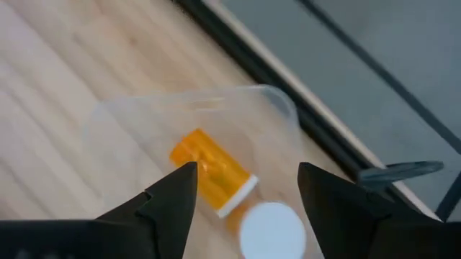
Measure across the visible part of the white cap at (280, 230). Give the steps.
Physical size ≈ 4.5 cm
Endpoints: (240, 230), (304, 230)
Size in pixels = 304 - 240 = 64 px
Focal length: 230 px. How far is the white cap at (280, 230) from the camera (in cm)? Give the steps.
Depth = focal length * physical size / size in pixels = 230 * 4.5 / 64 = 16.2 cm
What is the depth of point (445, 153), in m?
0.946
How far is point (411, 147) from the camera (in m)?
0.926
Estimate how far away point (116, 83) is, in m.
0.243
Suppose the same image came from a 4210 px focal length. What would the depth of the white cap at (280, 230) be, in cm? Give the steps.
Depth = focal length * physical size / size in pixels = 4210 * 4.5 / 64 = 296.0 cm
